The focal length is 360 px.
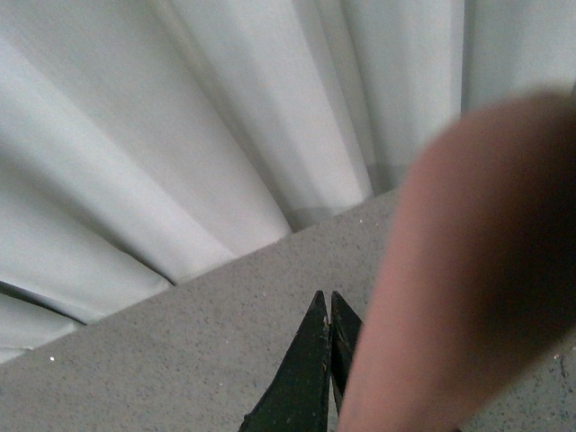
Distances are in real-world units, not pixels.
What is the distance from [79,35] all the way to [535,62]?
0.410m

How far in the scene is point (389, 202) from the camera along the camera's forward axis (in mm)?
409

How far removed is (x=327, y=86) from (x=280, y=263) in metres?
0.206

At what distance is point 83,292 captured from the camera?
40.9 centimetres

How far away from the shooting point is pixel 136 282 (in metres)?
0.431

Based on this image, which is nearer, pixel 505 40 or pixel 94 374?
pixel 505 40

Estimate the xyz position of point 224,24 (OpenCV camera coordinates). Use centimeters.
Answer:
(-4.7, -14.3, 26.1)

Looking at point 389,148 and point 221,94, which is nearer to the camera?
point 221,94

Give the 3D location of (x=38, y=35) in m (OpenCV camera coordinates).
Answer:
(-0.145, -0.107, 0.206)

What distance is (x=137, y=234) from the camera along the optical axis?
1.318 ft

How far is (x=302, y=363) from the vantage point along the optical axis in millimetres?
70

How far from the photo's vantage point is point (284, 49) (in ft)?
0.864

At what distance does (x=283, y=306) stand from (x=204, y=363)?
105mm

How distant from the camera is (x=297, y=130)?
346mm

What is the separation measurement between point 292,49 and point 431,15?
118 millimetres

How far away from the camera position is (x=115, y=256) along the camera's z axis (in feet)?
1.293

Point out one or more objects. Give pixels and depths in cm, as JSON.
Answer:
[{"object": "blurred pinkish-red chopstick", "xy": [450, 288], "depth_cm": 12.8}]

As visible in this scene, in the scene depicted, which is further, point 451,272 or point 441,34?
point 441,34
